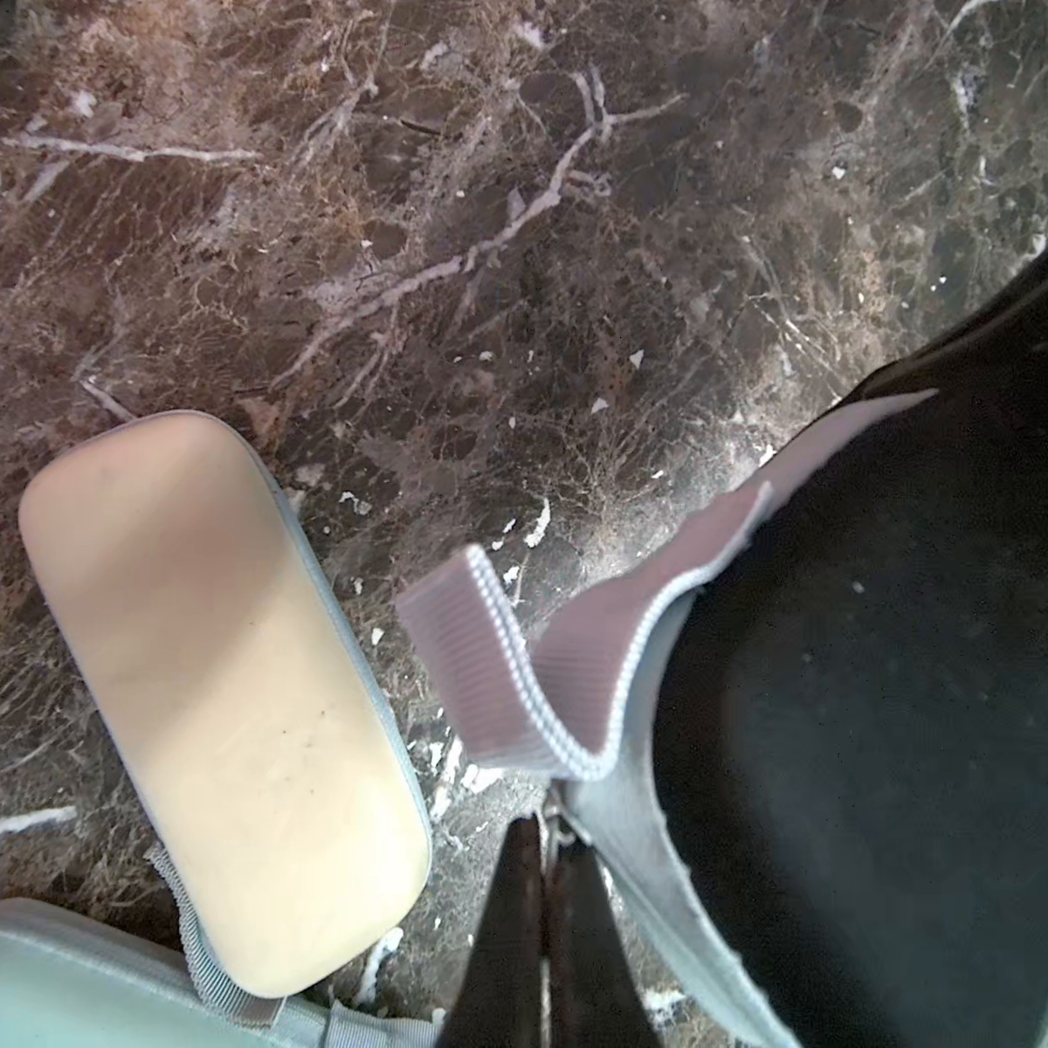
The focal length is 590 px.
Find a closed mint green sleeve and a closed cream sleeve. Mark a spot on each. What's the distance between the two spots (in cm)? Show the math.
Closed mint green sleeve: pixel (27, 986), depth ≈ 17.3 cm
Closed cream sleeve: pixel (218, 690), depth ≈ 18.4 cm
Difference in the image plane ≈ 9.4 cm
Depth difference = 18.4 − 17.3 = 1.1 cm
Distance = √(difference in the image plane² + depth difference²) = √(9.4² + 1.1²) = 9.5 cm
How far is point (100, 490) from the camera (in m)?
0.18
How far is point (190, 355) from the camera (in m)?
0.23
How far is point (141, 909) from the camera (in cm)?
21.5
